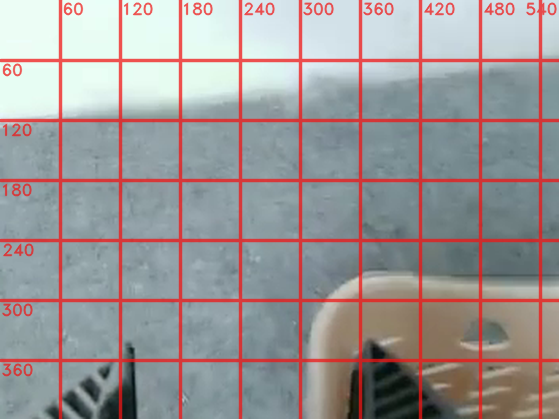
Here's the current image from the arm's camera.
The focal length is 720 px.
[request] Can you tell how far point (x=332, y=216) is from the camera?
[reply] 324 mm
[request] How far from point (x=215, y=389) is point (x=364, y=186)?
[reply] 113 mm
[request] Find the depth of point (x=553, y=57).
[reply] 362 mm
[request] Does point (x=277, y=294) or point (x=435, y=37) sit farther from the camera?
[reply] point (x=435, y=37)
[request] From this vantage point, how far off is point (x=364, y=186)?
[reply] 330 mm
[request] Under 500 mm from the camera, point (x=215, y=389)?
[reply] yes
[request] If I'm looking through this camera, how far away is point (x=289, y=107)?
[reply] 351 mm
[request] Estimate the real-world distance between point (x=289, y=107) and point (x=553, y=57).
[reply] 127 mm
